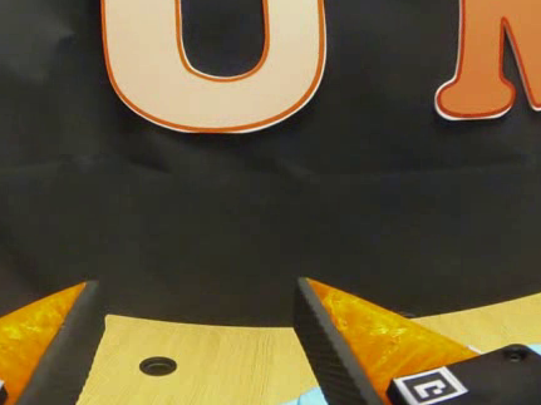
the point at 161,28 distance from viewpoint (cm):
47.3
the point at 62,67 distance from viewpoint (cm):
51.0
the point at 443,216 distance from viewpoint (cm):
54.6
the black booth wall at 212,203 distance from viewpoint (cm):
56.9
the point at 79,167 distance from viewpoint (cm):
56.5
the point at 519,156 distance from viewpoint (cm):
49.3
